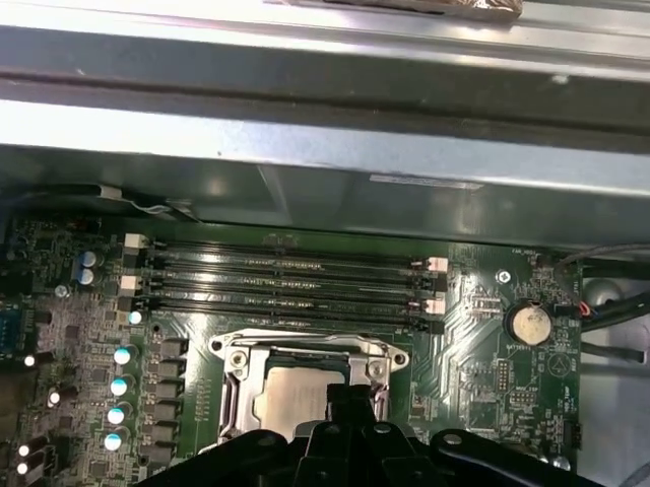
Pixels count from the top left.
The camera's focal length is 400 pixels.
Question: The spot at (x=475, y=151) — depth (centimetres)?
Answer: roughly 6.3 cm

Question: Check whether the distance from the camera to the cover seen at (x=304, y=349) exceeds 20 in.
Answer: no

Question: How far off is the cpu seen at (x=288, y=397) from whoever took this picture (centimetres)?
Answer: roughly 19.7 cm

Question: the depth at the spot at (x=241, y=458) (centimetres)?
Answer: roughly 9.9 cm

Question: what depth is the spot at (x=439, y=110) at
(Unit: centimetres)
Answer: roughly 6.3 cm

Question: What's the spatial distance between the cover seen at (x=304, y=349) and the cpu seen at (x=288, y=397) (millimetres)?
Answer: roughly 24 mm

